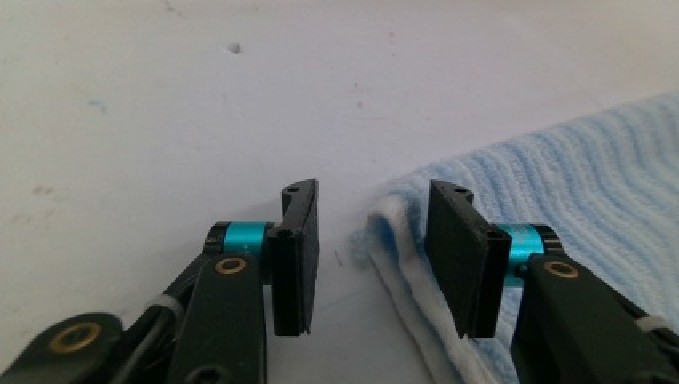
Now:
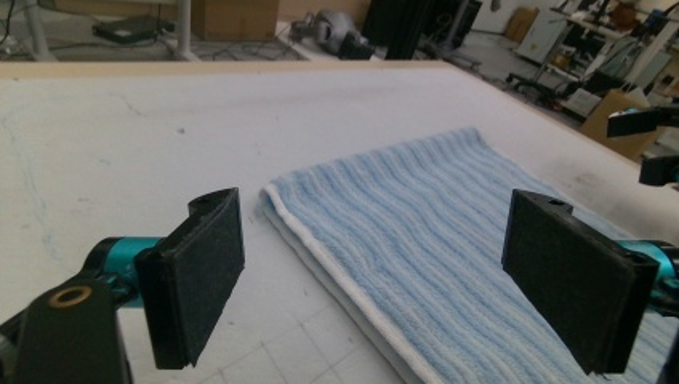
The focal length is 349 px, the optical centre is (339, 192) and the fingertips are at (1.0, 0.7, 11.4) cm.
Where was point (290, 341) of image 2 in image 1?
out of view
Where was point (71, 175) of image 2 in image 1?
[34, 130]
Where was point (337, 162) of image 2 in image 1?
[509, 151]
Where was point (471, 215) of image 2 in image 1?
out of view
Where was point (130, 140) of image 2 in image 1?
[149, 60]
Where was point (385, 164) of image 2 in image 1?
[588, 158]
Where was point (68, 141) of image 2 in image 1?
[44, 57]
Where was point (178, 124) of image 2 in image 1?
[232, 34]
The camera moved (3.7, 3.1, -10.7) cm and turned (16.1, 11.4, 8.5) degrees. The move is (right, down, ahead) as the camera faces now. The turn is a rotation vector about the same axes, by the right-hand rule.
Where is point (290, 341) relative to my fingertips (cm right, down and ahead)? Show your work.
In image 1: out of view, so can't triangulate
Depth ≈ 15.5 cm
Right of the camera = (x - centre x) · depth / focal length = (290 - 339) · 15.5 / 349 = -2.2 cm
Down from the camera = (y - centre y) · depth / focal length = (341 - 192) · 15.5 / 349 = 6.6 cm
Offset = (right, down, depth) - fingertips = (-2.2, 6.6, 15.5) - (1.0, 0.7, 11.4) = (-3.2, 5.9, 4.1) cm
Is that point where the fingertips would close? no
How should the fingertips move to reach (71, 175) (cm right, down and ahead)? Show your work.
In image 1: (34, 130)
Lens distortion: small
With the camera's turn undone = (34, 130) rotated by (-16.1, -11.4, -8.5) degrees = (-120, 289)
Parallax in x = -120 - 71 = -191 px
Pixels from centre = -120 - 339 = -459 px
Depth = (focal length · move right - pixels from centre · move ahead) / parallax = (349 · 3.7 - (-459) · (-10.7)) / (-191) = (1291.3 - 4911.3) / (-191) = -3620 / (-191) = 19.0 cm
Right of the camera ≈ -14.8 cm
Down from the camera ≈ -0.9 cm
Offset = (right, down, depth) - fingertips = (-14.8, -0.9, 19.0) - (1.0, 0.7, 11.4) = (-15.8, -1.6, 7.6) cm
Is that point where the fingertips would close? no
